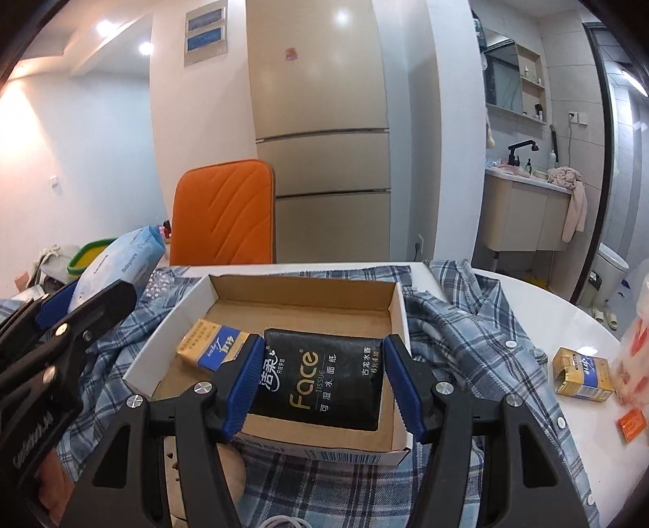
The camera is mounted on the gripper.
- ok so the worktop seen at <527, 309> and the spot at pixel <452, 185>, which one is further away from the camera in this shot
- The spot at pixel <452, 185>
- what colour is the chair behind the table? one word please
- orange
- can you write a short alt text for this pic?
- a black gripper reaches toward an open cardboard box holding a black packet and a small yellow and blue box.
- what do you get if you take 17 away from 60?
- you get 43
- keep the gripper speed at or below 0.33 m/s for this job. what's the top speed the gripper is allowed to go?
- 0.33 m/s
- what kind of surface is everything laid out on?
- it's a white table partly covered with plaid fabric.
